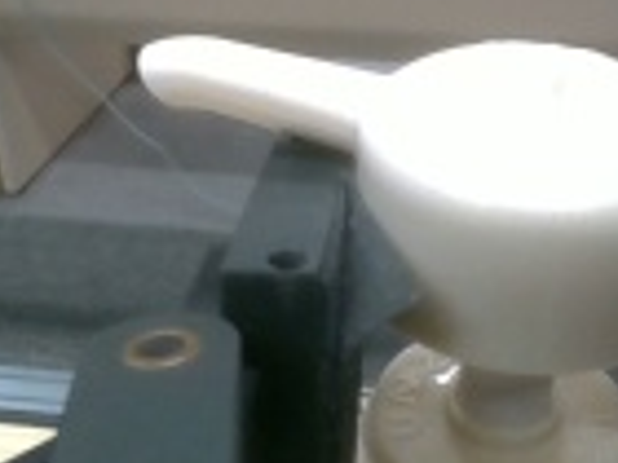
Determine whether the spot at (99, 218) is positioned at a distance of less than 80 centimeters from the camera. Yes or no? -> no
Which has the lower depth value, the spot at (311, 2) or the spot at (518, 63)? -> spot at (518, 63)
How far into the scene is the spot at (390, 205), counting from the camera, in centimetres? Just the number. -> 8.6
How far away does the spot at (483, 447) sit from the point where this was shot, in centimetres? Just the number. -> 9.7
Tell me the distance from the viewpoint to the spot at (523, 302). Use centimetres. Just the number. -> 8.1
